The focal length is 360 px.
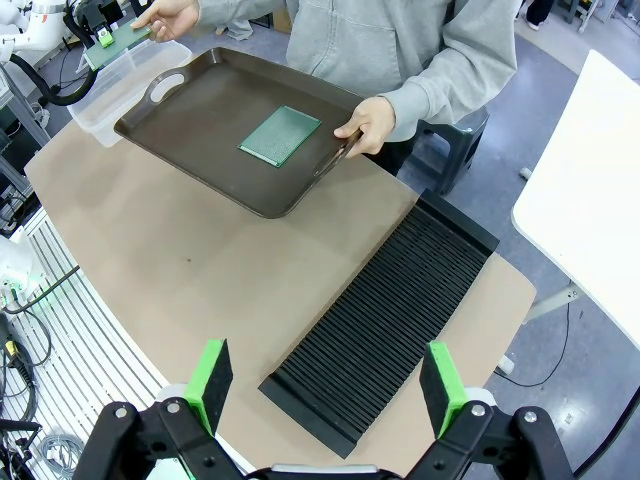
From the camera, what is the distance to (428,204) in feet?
2.225

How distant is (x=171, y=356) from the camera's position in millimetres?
595

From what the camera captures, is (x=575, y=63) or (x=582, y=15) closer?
(x=575, y=63)

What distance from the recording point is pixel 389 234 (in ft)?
2.272

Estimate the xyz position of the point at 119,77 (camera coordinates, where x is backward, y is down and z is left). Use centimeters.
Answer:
(-81.3, -46.9, 55.6)

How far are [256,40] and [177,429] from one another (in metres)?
2.600

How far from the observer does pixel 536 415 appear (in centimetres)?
8.6

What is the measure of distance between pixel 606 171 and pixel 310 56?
0.853m

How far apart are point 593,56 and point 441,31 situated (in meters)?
1.059

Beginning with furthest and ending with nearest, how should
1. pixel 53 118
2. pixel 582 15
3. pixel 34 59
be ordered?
pixel 582 15, pixel 34 59, pixel 53 118

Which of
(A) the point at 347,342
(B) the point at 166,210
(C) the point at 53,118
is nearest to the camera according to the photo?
(A) the point at 347,342

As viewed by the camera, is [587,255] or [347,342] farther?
[587,255]

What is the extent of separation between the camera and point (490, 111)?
2.022 metres

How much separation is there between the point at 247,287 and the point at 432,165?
142.2cm

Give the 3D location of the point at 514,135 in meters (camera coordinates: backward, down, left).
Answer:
(-1.958, -0.696, -1.208)

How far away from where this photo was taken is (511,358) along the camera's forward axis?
144.2 cm

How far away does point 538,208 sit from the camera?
0.720m

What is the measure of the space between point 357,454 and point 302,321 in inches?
9.90

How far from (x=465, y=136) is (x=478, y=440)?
1.543 metres

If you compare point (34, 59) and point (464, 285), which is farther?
point (34, 59)

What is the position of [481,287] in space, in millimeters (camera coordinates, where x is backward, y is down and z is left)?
(-651, 78, -312)

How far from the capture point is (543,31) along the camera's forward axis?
2526 mm

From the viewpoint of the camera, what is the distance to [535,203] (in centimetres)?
72.6
